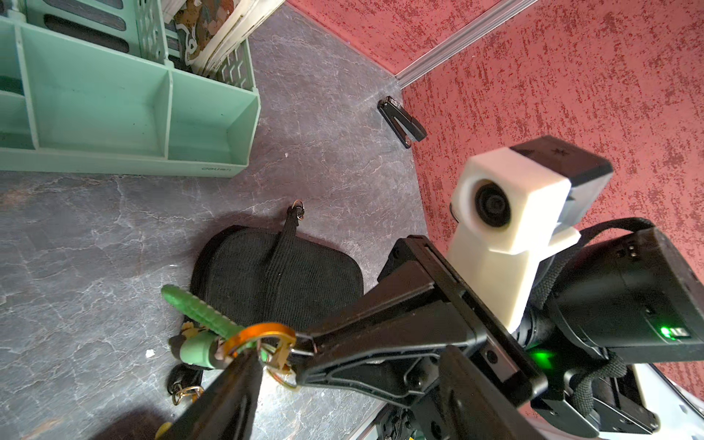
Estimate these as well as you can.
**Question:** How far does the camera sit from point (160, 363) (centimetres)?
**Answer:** Roughly 24.1 centimetres

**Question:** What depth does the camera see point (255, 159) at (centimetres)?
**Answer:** Roughly 35.7 centimetres

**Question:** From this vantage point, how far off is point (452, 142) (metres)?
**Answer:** Roughly 0.717 metres

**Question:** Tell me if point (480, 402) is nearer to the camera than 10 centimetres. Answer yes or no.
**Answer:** Yes

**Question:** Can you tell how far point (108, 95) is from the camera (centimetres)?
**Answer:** Roughly 22.2 centimetres

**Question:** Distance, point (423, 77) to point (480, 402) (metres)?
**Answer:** Roughly 0.857 metres

